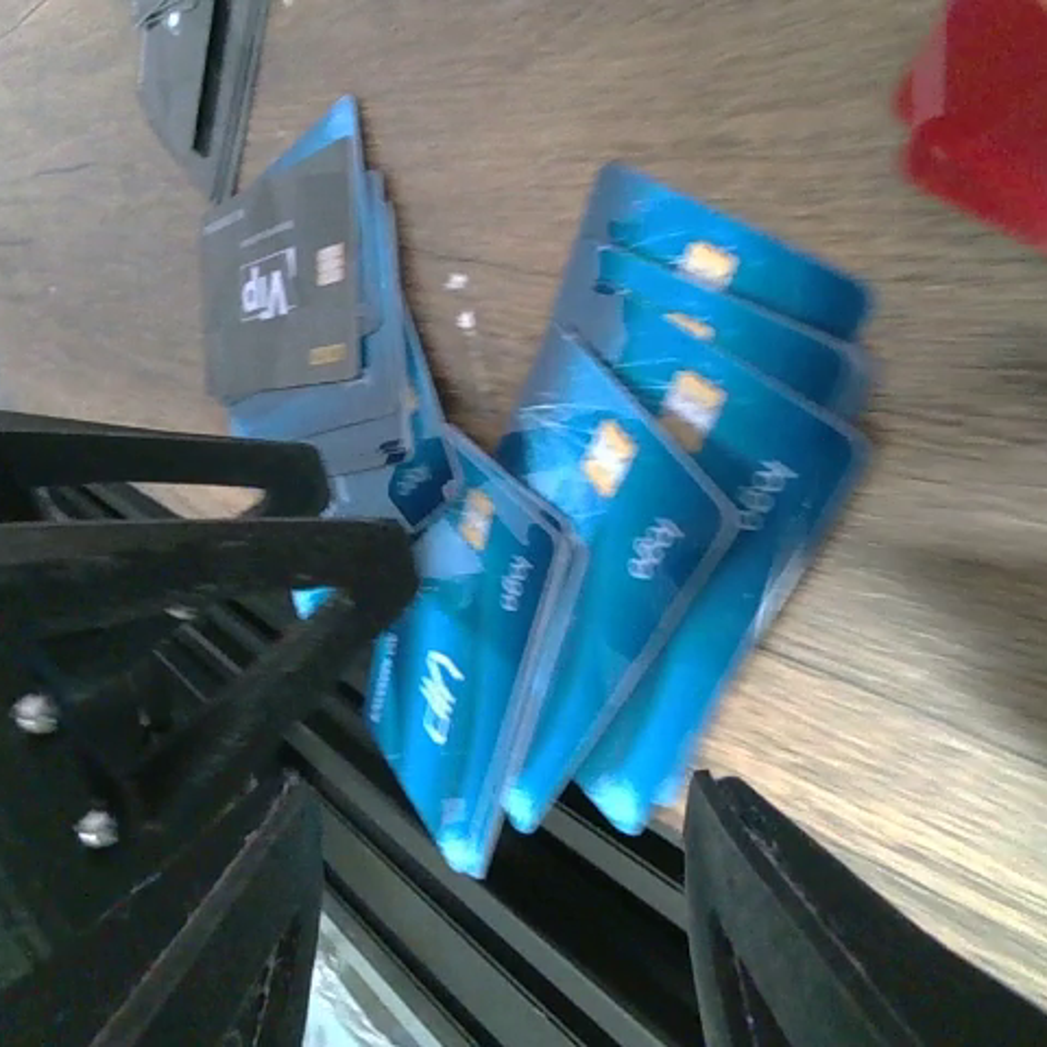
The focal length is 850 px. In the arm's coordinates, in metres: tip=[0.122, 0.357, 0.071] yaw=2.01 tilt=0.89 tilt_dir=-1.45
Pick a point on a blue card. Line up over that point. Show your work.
Blue card: at (640, 217)
Going straight down, the gripper lands at: (786, 700)
Gap right in the picture ≈ -0.029 m
Gap up in the picture ≈ 0.074 m
Picture right, in the arm's axes = (cos(yaw), sin(yaw)) = (cos(2.01), sin(2.01)) = (-0.425, 0.905)
Picture up, in the arm's axes = (-sin(yaw), cos(yaw)) = (-0.905, -0.425)
Move = gap right × picture right + gap up × picture up = -0.029 × (-0.425, 0.905) + 0.074 × (-0.905, -0.425) = (-0.055, -0.058) m
Target = tip + move = (0.122, 0.357) + (-0.055, -0.058) = (0.067, 0.299) m
Length of the move = √((-0.055)² + (-0.058)²) = 0.080 m
Lined up to begin with (within 0.02 m)? 0.080 ≥ 0.02, so no
